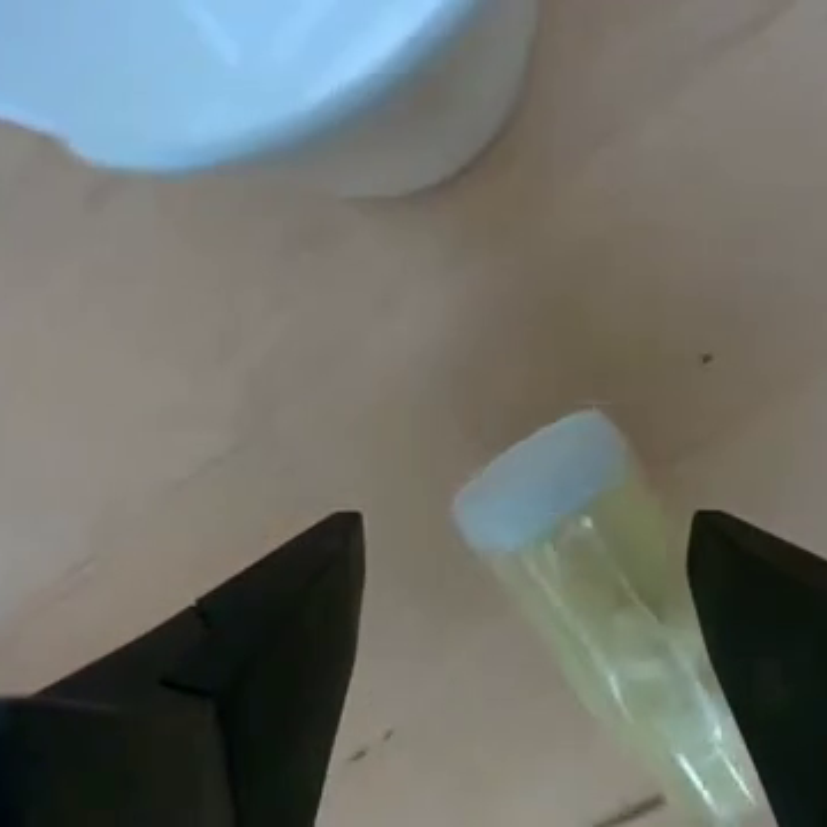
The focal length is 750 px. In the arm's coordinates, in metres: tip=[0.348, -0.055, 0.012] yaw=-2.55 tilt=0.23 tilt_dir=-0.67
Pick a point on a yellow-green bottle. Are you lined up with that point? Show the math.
Yellow-green bottle: pixel (561, 520)
Spot straight below the gripper: (520, 533)
Gap right in the image ≈ 0.007 m
Gap up in the image ≈ 0.003 m
Image right, in the arm's axes = (cos(yaw), sin(yaw)) = (cos(-2.55), sin(-2.55)) = (-0.830, -0.558)
Image up, in the arm's axes = (-sin(yaw), cos(yaw)) = (0.558, -0.830)
Move = gap right × image right + gap up × image up = 0.007 × (-0.830, -0.558) + 0.003 × (0.558, -0.830) = (-0.004, -0.006) m
Target = tip + move = (0.348, -0.055) + (-0.004, -0.006) = (0.344, -0.061) m
Length of the move = √((-0.004)² + (-0.006)²) = 0.007 m
Lined up (within 0.02 m)? 0.007 < 0.02, so yes
